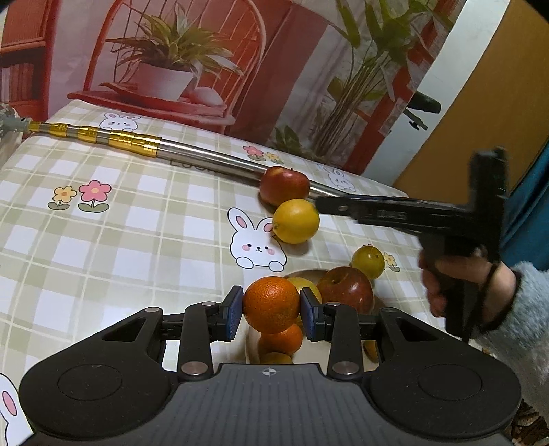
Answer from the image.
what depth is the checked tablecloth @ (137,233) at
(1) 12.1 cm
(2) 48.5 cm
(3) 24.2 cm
(3)
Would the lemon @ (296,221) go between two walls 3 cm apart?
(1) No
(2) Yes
(1)
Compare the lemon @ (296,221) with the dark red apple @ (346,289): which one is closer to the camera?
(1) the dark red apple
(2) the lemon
(1)
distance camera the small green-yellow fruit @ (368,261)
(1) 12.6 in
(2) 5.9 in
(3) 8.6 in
(1)
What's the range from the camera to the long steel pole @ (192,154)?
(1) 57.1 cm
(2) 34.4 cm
(2)
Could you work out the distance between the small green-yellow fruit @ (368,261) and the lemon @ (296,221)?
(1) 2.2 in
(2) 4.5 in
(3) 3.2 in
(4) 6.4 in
(2)
